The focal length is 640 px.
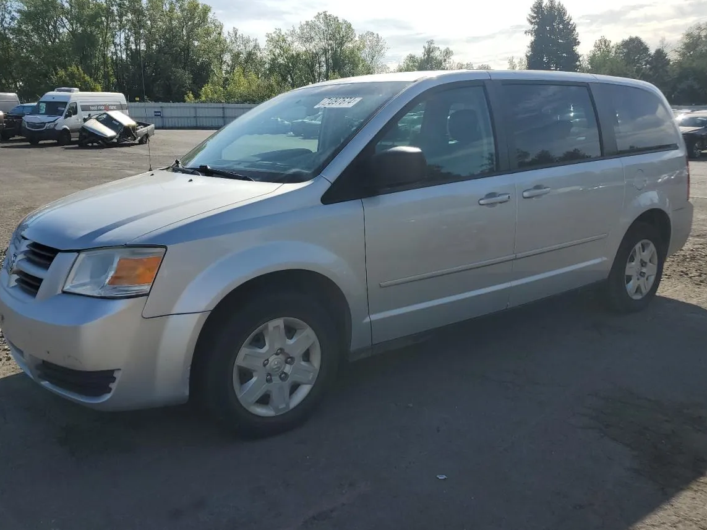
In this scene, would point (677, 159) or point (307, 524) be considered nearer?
point (307, 524)

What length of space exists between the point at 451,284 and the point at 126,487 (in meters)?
2.14

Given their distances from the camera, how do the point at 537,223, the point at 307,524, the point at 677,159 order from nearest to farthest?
1. the point at 307,524
2. the point at 537,223
3. the point at 677,159

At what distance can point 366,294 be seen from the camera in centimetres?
356

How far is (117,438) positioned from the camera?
3.33 metres

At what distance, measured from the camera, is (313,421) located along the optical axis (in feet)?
11.6

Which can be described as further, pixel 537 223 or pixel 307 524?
pixel 537 223

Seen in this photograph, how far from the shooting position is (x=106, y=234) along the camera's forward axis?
3.00 meters

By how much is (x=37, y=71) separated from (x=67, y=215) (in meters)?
73.7

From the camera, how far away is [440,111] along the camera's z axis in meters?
3.94

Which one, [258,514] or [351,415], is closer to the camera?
[258,514]

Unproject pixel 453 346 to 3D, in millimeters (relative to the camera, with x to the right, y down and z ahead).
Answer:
(736, 603, 4711)

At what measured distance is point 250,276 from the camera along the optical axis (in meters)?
3.08

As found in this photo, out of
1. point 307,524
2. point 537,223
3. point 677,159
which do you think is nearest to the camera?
point 307,524

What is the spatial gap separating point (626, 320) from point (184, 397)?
3.76 m

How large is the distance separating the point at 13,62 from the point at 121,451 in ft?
247

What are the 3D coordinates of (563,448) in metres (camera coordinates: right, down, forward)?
(1.07, 0.93, 3.25)

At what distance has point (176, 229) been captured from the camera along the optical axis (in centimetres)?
296

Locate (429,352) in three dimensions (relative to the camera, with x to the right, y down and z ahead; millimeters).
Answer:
(548, 633, 4593)

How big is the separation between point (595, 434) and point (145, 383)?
2321 mm

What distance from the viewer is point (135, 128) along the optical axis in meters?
29.5

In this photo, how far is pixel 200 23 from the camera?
7350 centimetres

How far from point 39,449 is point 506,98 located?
349 centimetres
